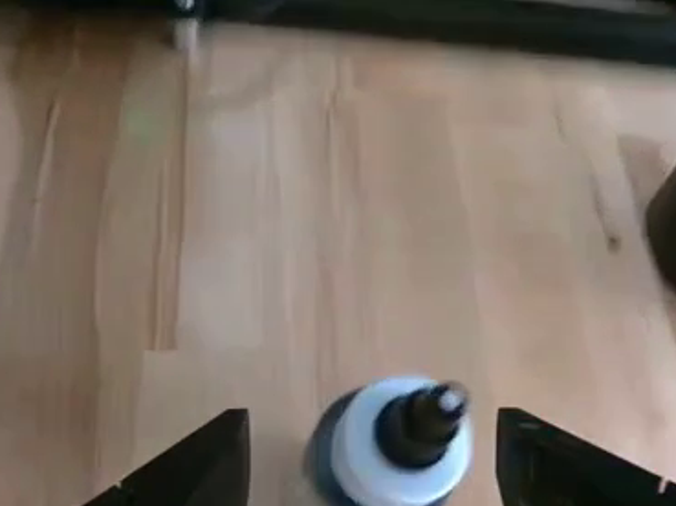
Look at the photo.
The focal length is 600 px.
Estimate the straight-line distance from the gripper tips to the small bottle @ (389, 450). I estimate 8 millimeters.
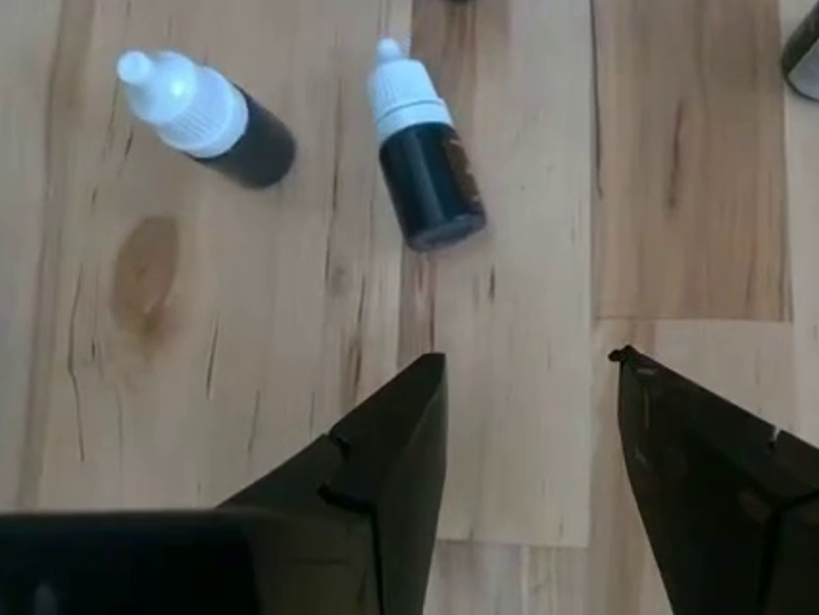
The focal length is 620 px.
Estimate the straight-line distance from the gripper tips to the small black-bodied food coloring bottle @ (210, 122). I estimate 81 millimeters.
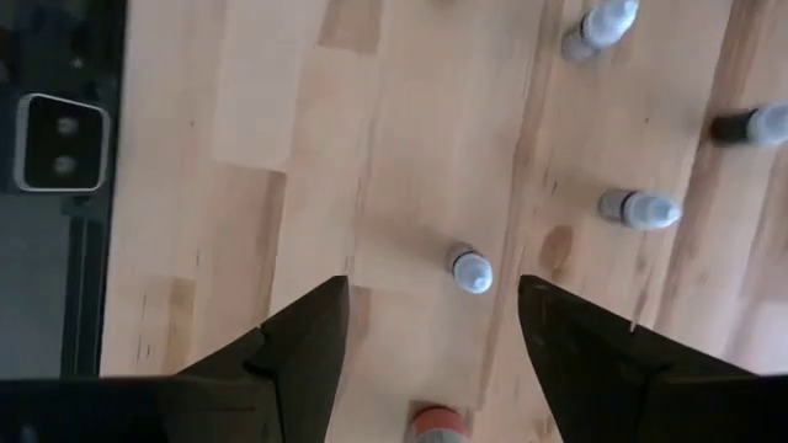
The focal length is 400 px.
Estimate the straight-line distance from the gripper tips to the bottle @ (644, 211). I estimate 131 millimeters.
